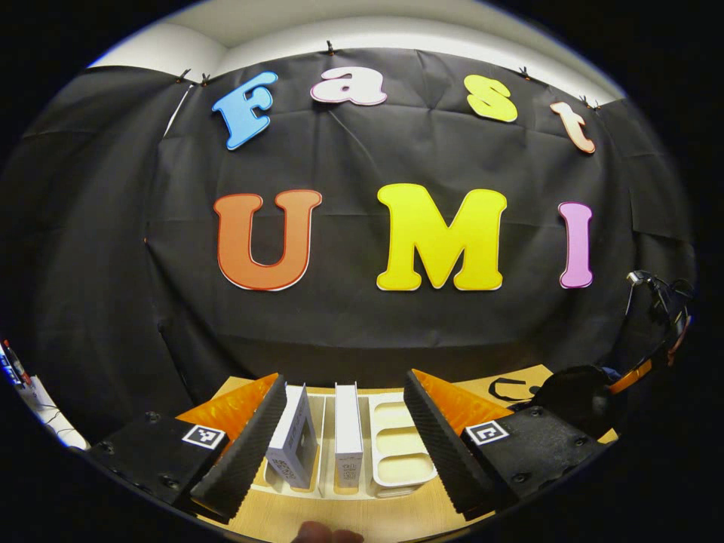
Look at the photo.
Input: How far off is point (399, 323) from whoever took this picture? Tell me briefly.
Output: Estimated at 582 millimeters.
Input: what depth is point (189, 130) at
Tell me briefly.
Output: 474 millimeters or so.
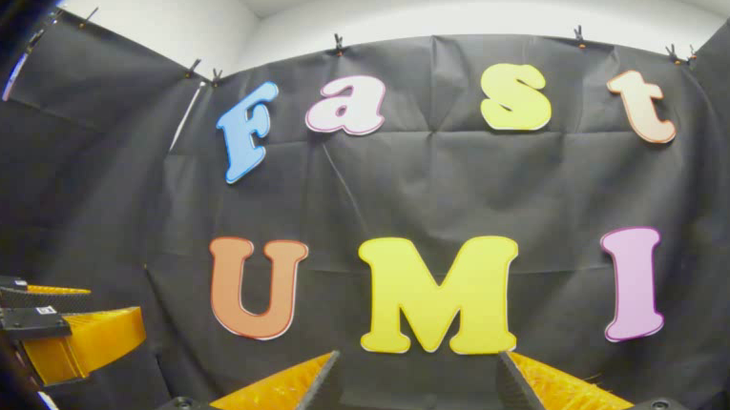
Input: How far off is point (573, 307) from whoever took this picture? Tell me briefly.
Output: Estimated at 529 millimeters.
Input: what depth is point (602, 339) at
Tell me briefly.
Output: 477 millimeters or so.
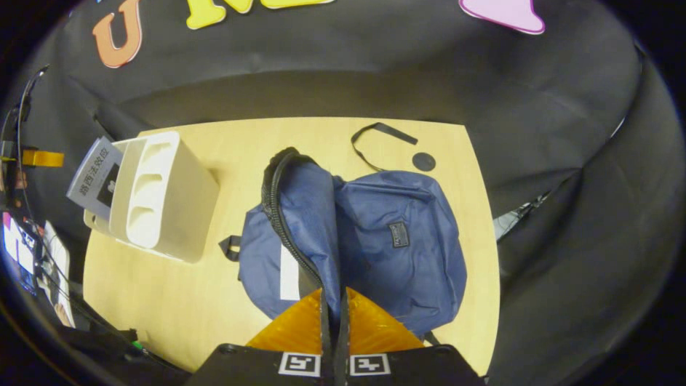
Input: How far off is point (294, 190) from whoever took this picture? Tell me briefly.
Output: Estimated at 158 millimeters.
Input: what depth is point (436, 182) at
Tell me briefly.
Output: 447 millimeters or so.
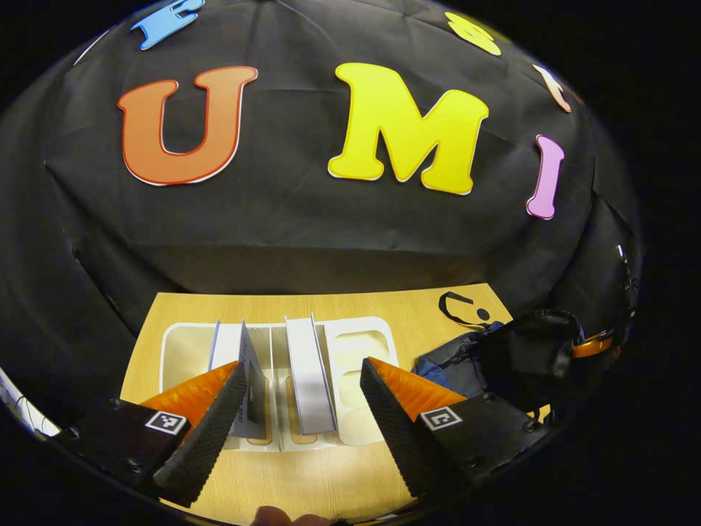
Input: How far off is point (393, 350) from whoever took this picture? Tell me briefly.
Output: Estimated at 304 millimeters.
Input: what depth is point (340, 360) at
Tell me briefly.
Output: 283 millimeters or so.
